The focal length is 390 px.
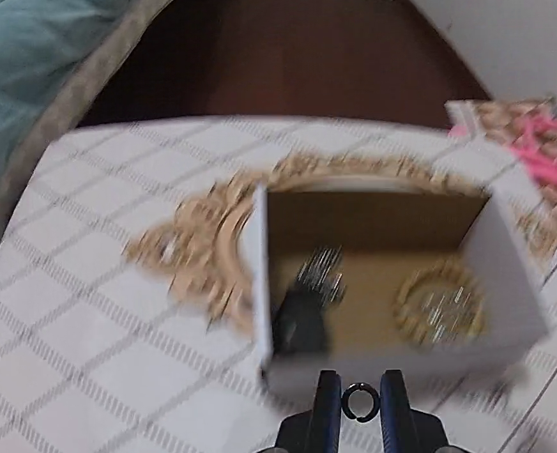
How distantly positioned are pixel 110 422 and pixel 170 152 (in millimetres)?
257

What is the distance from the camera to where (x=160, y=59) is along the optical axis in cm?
142.5

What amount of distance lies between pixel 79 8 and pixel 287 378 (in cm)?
57.6

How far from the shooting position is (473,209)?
0.914 ft

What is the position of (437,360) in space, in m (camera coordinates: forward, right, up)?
(0.202, 0.090, -0.076)

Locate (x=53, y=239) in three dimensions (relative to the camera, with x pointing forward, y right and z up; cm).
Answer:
(31.3, -20.5, -0.5)

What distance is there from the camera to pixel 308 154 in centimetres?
38.6

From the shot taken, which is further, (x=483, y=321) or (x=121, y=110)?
(x=121, y=110)

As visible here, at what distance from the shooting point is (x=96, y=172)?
366 mm

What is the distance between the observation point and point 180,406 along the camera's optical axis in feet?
0.757

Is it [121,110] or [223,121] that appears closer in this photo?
[223,121]

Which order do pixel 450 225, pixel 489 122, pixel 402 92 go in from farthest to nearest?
1. pixel 402 92
2. pixel 489 122
3. pixel 450 225

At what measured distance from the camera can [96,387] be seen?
23.5cm

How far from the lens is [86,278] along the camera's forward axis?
0.951 feet

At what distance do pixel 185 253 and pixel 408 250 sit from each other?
181 millimetres

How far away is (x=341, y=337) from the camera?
0.263m

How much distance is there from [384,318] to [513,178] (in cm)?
25.3
